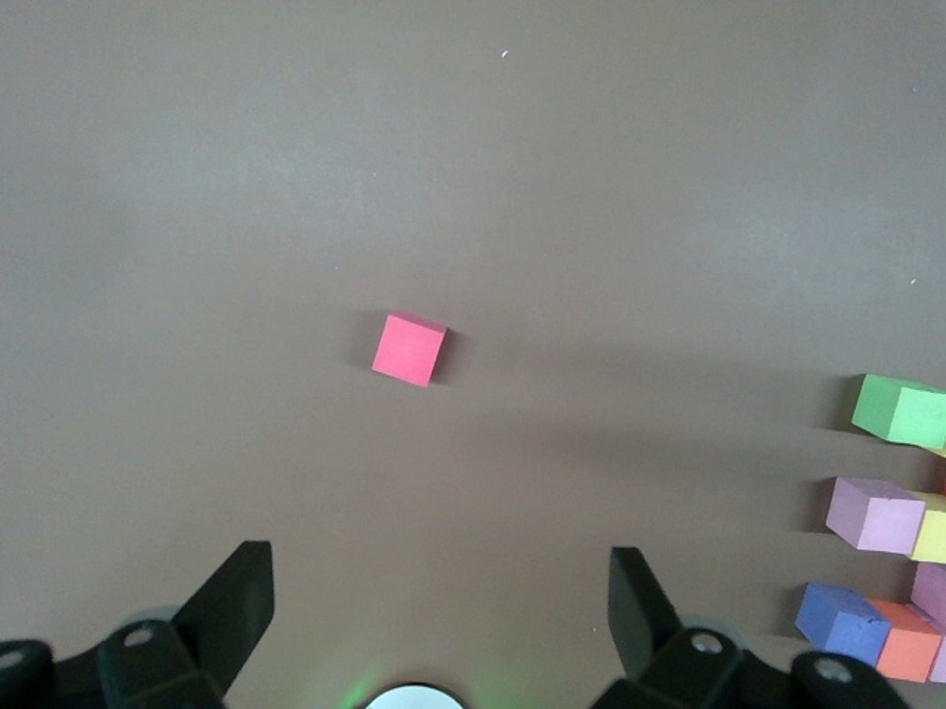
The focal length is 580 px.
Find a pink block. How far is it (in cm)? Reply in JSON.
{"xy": [411, 340], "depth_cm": 57.8}
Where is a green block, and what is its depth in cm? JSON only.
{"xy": [905, 412], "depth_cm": 58.4}
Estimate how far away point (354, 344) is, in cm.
64.0
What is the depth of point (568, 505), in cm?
67.3
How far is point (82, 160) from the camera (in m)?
0.606
